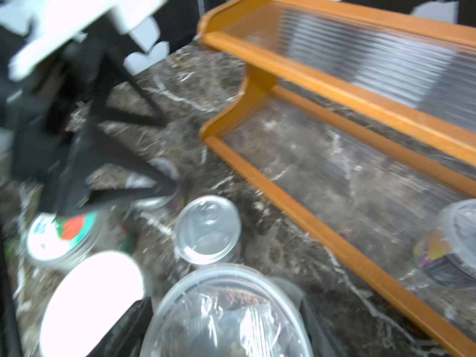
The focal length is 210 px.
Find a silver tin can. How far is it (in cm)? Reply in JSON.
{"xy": [208, 222], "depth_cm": 24.2}
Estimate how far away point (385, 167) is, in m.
0.31
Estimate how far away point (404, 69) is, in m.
0.19
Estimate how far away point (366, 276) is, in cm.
22.1
